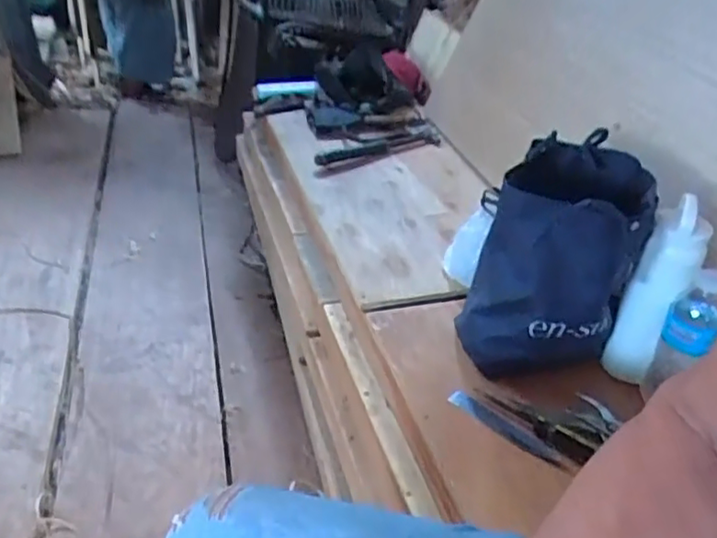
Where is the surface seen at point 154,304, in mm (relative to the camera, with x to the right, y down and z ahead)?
(-420, 74, 1321)

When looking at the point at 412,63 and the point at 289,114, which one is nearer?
the point at 289,114

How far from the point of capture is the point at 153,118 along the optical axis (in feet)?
7.222

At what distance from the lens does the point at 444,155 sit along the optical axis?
4.308 ft

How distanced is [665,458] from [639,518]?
4.1cm

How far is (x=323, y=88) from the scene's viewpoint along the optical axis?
1.412m

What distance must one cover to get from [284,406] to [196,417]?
0.507 feet

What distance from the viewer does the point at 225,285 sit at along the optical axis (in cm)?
141.8

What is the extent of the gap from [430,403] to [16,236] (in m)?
1.188

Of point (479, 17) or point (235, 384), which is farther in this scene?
point (479, 17)

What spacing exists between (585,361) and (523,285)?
0.145m

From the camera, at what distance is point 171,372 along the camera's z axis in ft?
3.850

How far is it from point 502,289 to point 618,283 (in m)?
0.123

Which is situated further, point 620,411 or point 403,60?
point 403,60

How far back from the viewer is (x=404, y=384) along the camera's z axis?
0.763 m

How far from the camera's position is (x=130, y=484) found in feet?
3.202

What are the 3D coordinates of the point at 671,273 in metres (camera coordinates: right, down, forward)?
(0.345, 0.005, 0.704)

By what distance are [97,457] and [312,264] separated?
45.6cm

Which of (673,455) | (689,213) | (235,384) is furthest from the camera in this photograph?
(235,384)

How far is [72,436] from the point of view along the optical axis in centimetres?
104.5

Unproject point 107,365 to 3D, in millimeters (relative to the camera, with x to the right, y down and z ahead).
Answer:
(-461, 177, 1173)

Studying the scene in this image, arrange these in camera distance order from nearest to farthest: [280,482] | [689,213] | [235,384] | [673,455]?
[673,455] < [689,213] < [280,482] < [235,384]

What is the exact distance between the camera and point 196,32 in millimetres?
2702
